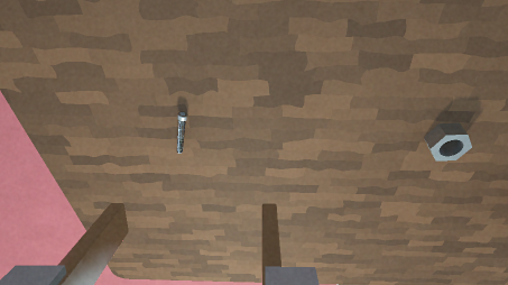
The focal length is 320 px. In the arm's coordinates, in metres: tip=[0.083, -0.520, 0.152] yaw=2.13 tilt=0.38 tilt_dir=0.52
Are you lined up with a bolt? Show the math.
Bolt: at (182, 119)
Going straight down, the gripper lands at: (217, 104)
Error right in the image ≈ -0.025 m
Error up in the image ≈ -0.008 m
Image right, in the arm's axes = (cos(yaw), sin(yaw)) = (cos(2.13), sin(2.13)) = (-0.531, 0.848)
Image up, in the arm's axes = (-sin(yaw), cos(yaw)) = (-0.848, -0.531)
Move = error right × image right + error up × image up = -0.025 × (-0.531, 0.848) + (-0.008) × (-0.848, -0.531) = (0.020, -0.017) m
Target = tip + move = (0.083, -0.520) + (0.020, -0.017) = (0.103, -0.537) m
Distance to move = √(0.020² + (-0.017)²) = 0.026 m
Lined up (within 0.02 m)? 0.026 ≥ 0.02, so no
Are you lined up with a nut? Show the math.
Nut: at (451, 147)
Going straight down, the gripper lands at: (217, 104)
Error right in the image ≈ 0.176 m
Error up in the image ≈ -0.033 m
Image right, in the arm's axes = (cos(yaw), sin(yaw)) = (cos(2.13), sin(2.13)) = (-0.531, 0.848)
Image up, in the arm's axes = (-sin(yaw), cos(yaw)) = (-0.848, -0.531)
Move = error right × image right + error up × image up = 0.176 × (-0.531, 0.848) + (-0.033) × (-0.848, -0.531) = (-0.065, 0.167) m
Target = tip + move = (0.083, -0.520) + (-0.065, 0.167) = (0.018, -0.353) m
Distance to move = √((-0.065)² + 0.167²) = 0.179 m
Lined up (within 0.02 m)? 0.179 ≥ 0.02, so no
